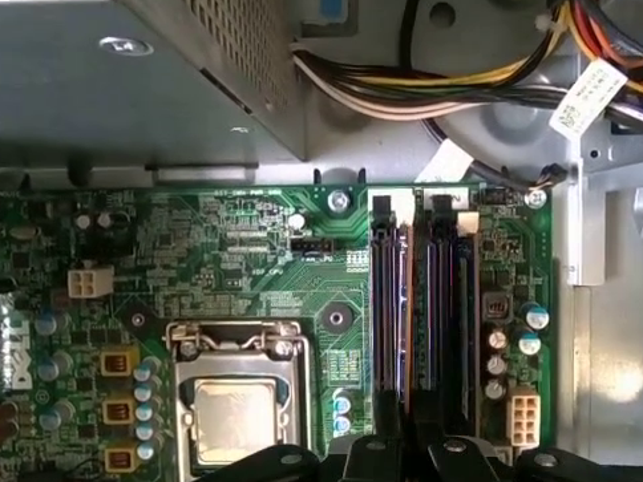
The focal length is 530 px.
- What distance is the processor socket at <237, 404> from the camera at, in cm? A rough figure will do. Just the number.
= 20
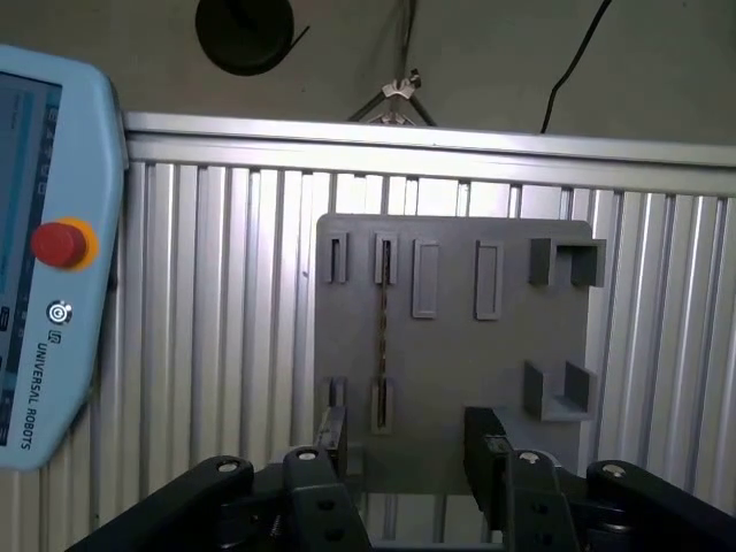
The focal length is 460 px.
- What distance is point <36, 334> from the camera at, in cm? A rough figure will do. Just the number.
= 32
